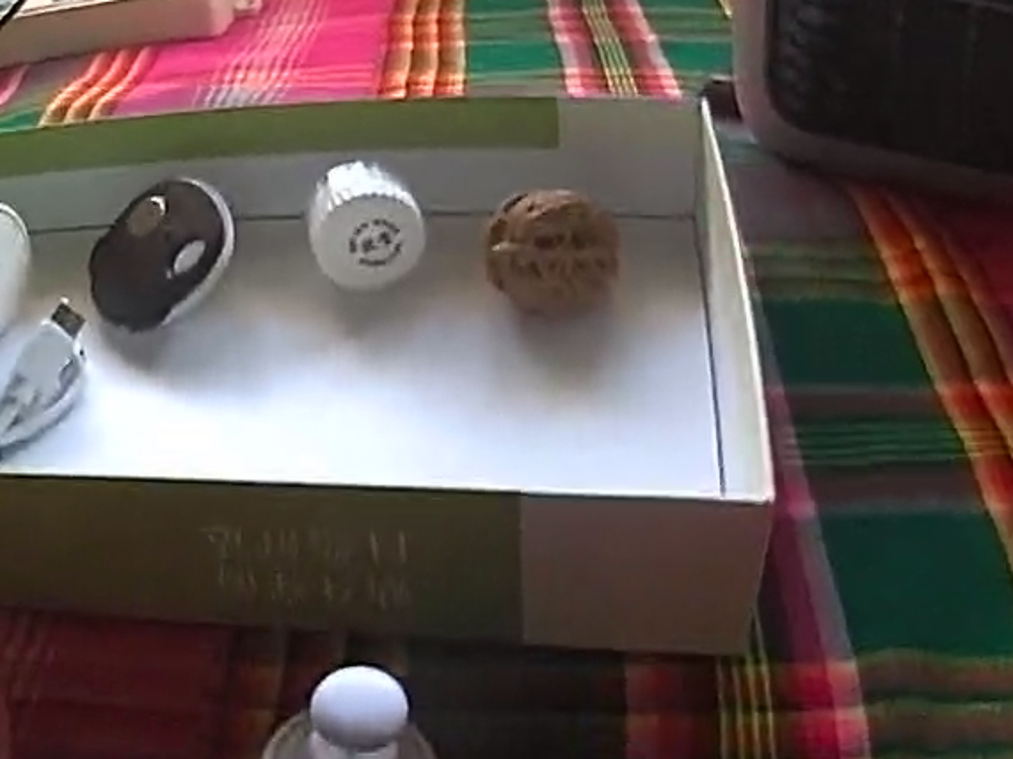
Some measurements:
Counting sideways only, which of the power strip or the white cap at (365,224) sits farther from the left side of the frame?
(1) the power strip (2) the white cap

2

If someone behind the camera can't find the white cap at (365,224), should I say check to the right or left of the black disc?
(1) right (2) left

1

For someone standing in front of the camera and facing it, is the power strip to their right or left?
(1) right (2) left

1

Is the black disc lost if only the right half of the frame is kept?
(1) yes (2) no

1

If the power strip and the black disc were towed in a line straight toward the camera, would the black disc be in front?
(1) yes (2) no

1

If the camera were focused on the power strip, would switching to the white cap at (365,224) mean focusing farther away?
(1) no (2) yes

1

